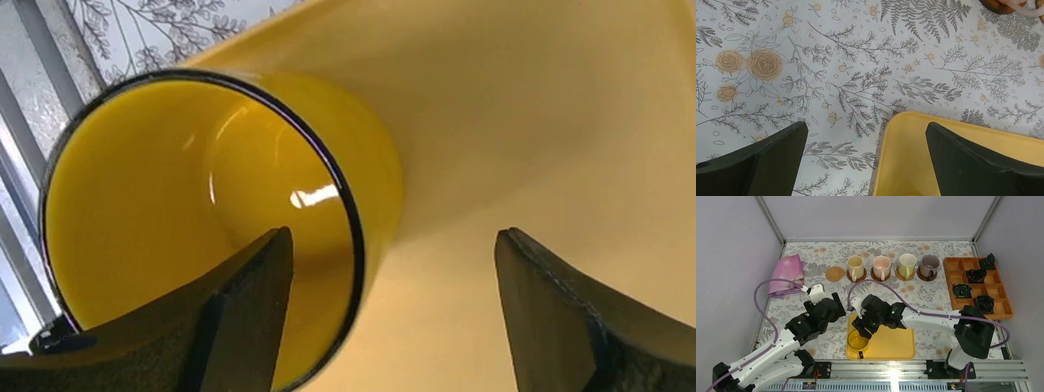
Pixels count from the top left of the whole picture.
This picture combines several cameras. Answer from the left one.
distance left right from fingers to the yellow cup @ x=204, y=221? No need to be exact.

3in left, roughly.

